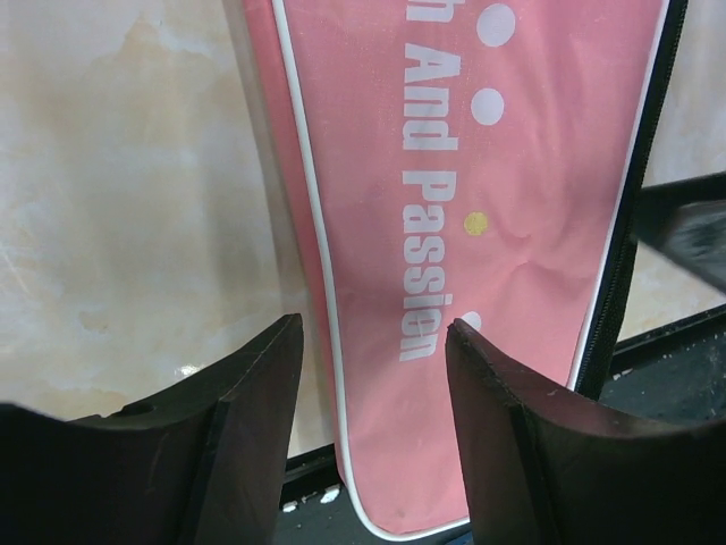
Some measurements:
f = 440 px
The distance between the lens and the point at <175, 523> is 2.5 inches.
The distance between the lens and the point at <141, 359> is 5.9 inches.
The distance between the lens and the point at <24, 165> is 4.9 inches.
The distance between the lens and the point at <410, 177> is 5.7 inches.
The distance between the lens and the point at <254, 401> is 3.7 inches.
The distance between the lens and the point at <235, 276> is 6.1 inches.
